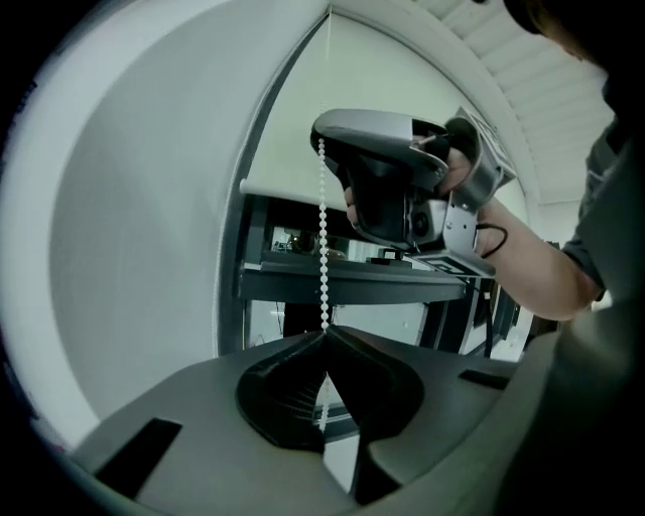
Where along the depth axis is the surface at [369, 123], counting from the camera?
Around 89 mm.
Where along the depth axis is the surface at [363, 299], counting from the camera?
Around 364 mm.
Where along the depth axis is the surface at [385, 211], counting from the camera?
Around 126 mm.
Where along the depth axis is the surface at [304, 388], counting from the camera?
Around 72 mm.
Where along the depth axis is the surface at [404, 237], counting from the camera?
Around 126 mm.
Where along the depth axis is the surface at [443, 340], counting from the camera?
Around 570 mm.
